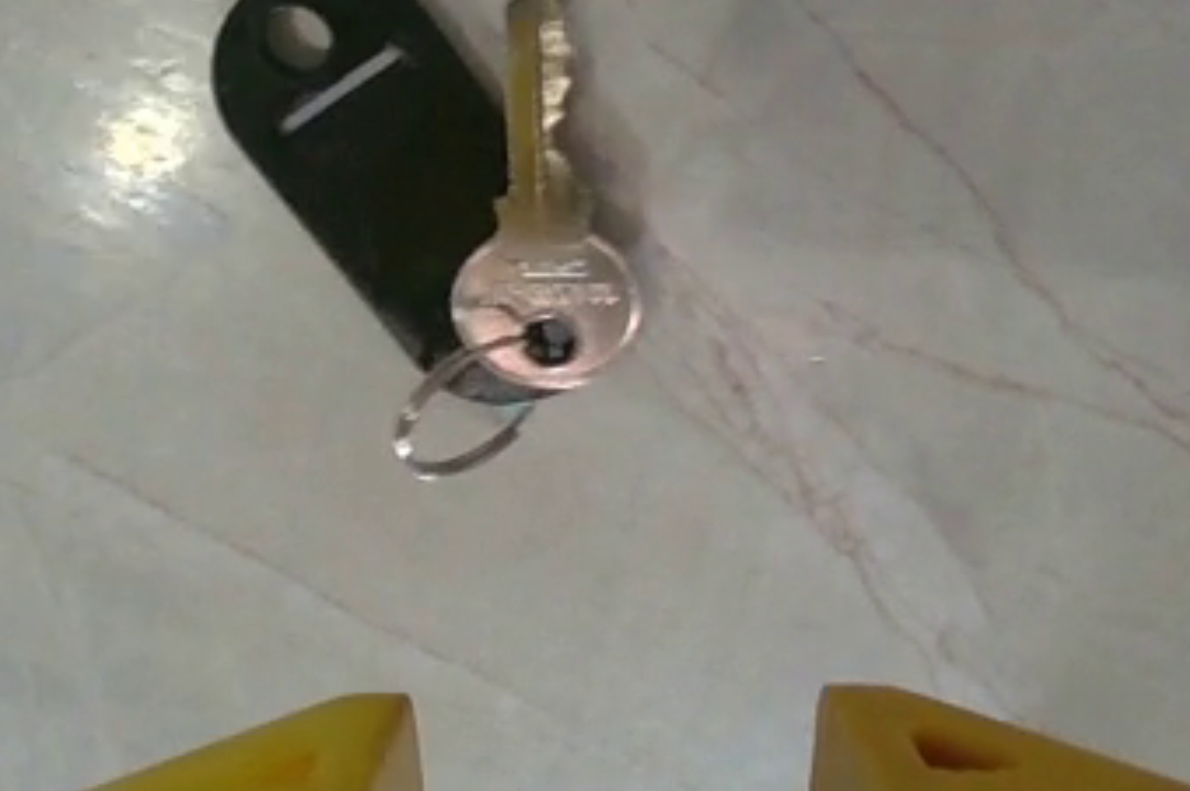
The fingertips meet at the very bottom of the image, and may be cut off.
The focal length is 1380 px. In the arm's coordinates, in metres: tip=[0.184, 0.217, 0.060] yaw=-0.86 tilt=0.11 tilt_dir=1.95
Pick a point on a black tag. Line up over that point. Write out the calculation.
Black tag: at (351, 103)
Going straight down, the gripper lands at: (657, 388)
Gap right in the image ≈ -0.028 m
Gap up in the image ≈ 0.031 m
Image right, in the arm's axes = (cos(yaw), sin(yaw)) = (cos(-0.86), sin(-0.86)) = (0.652, -0.758)
Image up, in the arm's axes = (-sin(yaw), cos(yaw)) = (0.758, 0.652)
Move = gap right · image right + gap up · image up = -0.028 · (0.652, -0.758) + 0.031 · (0.758, 0.652) = (0.005, 0.041) m
Goal = tip + move = (0.184, 0.217) + (0.005, 0.041) = (0.189, 0.258) m
Distance to move = √(0.005² + 0.041²) = 0.041 m
Already lined up (within 0.02 m)? 0.041 ≥ 0.02, so no
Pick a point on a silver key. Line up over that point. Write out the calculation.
Silver key: at (547, 281)
Going straight down, the gripper lands at: (657, 388)
Gap right in the image ≈ -0.010 m
Gap up in the image ≈ 0.013 m
Image right, in the arm's axes = (cos(yaw), sin(yaw)) = (cos(-0.86), sin(-0.86)) = (0.652, -0.758)
Image up, in the arm's axes = (-sin(yaw), cos(yaw)) = (0.758, 0.652)
Move = gap right · image right + gap up · image up = -0.010 · (0.652, -0.758) + 0.013 · (0.758, 0.652) = (0.003, 0.016) m
Goal = tip + move = (0.184, 0.217) + (0.003, 0.016) = (0.187, 0.233) m
Distance to move = √(0.003² + 0.016²) = 0.016 m
Already lined up (within 0.02 m)? 0.016 < 0.02, so yes
